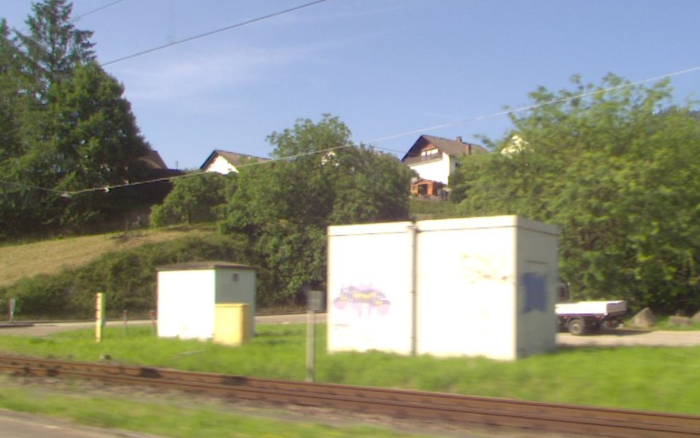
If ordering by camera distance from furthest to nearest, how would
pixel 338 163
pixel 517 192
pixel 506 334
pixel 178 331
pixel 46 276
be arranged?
pixel 338 163 > pixel 46 276 > pixel 517 192 > pixel 178 331 > pixel 506 334

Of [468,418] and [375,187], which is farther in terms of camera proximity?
[375,187]

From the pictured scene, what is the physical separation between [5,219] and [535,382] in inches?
2464

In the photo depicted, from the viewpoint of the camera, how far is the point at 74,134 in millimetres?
65165

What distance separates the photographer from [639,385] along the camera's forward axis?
1238 centimetres

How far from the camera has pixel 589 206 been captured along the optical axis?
3756 centimetres

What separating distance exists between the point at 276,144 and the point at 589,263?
2991 cm

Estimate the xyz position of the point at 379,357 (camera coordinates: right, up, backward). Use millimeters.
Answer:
(680, -2966, -16722)

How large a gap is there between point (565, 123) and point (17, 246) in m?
43.9

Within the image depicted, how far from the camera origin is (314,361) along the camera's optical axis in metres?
15.9

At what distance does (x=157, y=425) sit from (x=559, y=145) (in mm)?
36972

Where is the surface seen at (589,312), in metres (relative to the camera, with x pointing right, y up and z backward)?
(10.43, -3.89, -31.98)

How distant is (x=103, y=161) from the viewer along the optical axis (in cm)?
6539

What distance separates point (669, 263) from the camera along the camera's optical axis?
137ft

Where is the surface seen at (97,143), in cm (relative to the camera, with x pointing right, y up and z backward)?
(-2036, 578, -6465)

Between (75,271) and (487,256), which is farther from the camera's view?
(75,271)

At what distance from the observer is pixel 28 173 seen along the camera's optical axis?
65.4 meters

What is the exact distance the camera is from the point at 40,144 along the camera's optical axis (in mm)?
63815

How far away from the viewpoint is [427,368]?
49.0ft

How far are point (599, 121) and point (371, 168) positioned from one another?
3395cm

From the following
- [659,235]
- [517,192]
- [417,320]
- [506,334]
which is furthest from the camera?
[517,192]

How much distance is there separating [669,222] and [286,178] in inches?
1219

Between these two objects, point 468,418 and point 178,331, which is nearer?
point 468,418
